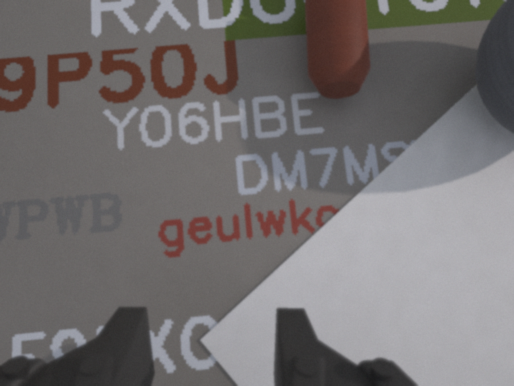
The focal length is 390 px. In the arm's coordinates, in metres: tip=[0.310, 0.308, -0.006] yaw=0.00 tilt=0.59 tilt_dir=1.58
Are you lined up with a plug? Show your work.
Plug: pixel (337, 46)
Where the gripper would land: (222, 325)
Gap right in the image ≈ 0.038 m
Gap up in the image ≈ 0.093 m
Image right, in the arm's axes = (cos(yaw), sin(yaw)) = (cos(0.00), sin(0.00)) = (1.000, 0.000)
Image up, in the arm's axes = (-sin(yaw), cos(yaw)) = (0.000, 1.000)
Move = gap right × image right + gap up × image up = 0.038 × (1.000, 0.000) + 0.093 × (0.000, 1.000) = (0.038, 0.093) m
New position = tip + move = (0.310, 0.308) + (0.038, 0.093) = (0.348, 0.401) m
Length of the move = √(0.038² + 0.093²) = 0.100 m
Lined up (within 0.02 m)? 0.100 ≥ 0.02, so no
